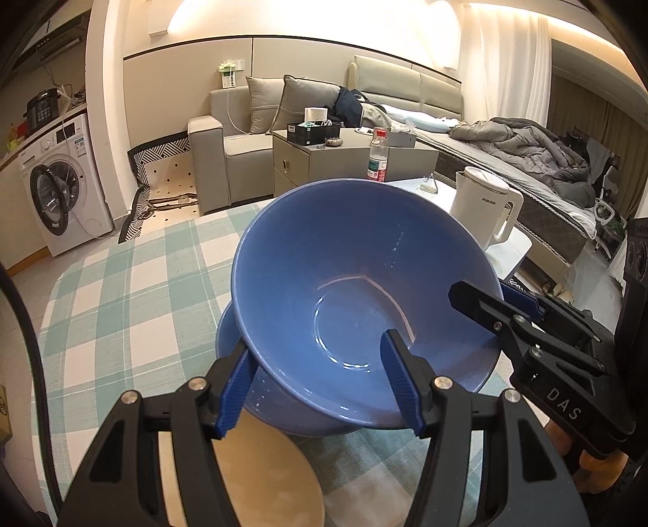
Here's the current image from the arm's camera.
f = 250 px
Is the checked tablecloth located at (122,308) nearer to the camera than the point at (402,407), or the other way round? Return JSON.
Answer:
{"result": "point at (402,407)"}
Compare the depth of the point at (309,69) and the point at (244,315). Which is farther? Return JSON.
Answer:
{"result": "point at (309,69)"}
Which has the lower depth value, the point at (465,103) or the point at (451,152)? Return JSON.
Answer:
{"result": "point at (451,152)"}
How far is the point at (361,83) from me, looking through this camera in cm? Return JSON.
Answer:
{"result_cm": 176.3}
